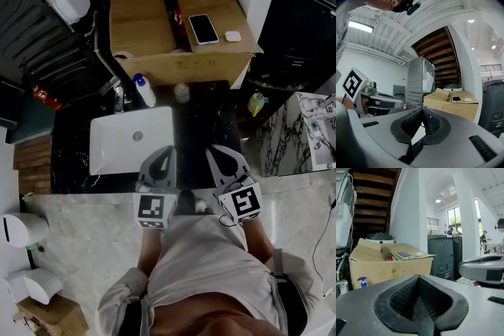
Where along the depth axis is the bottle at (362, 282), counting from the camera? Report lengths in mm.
About 322 mm from the camera.
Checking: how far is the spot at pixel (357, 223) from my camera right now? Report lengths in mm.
About 1650 mm.
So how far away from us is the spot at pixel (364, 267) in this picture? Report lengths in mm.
Estimated at 354 mm.
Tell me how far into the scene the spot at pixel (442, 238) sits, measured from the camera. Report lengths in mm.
The camera is 1063 mm from the spot at pixel (442, 238).
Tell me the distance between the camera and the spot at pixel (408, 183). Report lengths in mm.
That's 948 mm.
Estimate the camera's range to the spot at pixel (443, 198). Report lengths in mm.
It's about 4930 mm away.
